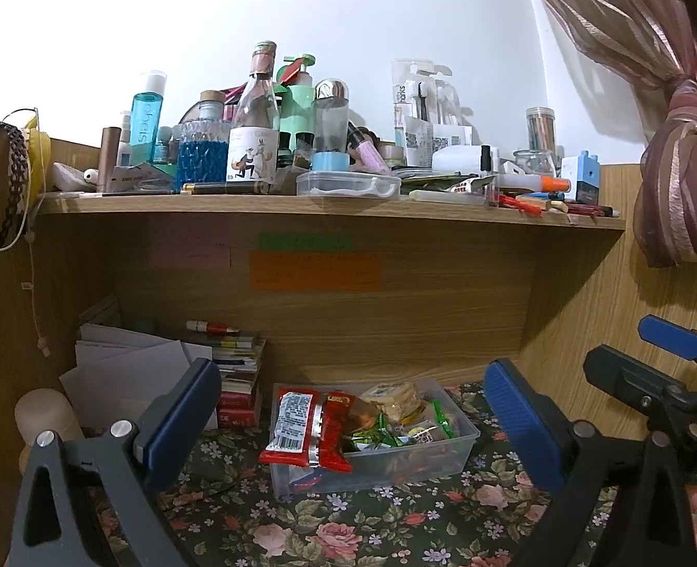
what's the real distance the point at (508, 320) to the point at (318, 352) 14.6 in
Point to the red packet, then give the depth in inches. (302, 428), 12.4 in
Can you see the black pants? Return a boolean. false
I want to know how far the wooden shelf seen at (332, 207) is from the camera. 10.4 in
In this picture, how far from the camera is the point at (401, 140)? 15.7 in
